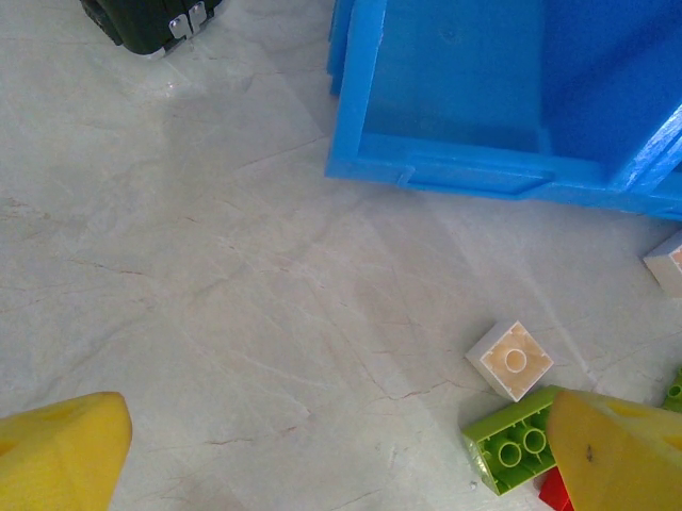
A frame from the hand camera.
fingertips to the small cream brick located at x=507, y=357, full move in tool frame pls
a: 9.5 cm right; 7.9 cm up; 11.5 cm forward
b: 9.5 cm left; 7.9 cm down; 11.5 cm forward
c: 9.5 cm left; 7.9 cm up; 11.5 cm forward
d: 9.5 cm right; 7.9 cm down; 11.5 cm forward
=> d: 9.5 cm right; 7.9 cm down; 11.5 cm forward
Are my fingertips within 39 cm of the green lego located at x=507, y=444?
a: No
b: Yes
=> b: Yes
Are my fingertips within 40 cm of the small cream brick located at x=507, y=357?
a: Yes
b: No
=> a: Yes
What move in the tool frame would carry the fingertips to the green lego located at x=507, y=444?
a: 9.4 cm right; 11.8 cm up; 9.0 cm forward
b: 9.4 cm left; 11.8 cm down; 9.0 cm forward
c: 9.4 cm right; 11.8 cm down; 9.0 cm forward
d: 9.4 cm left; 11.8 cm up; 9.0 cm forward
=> c: 9.4 cm right; 11.8 cm down; 9.0 cm forward
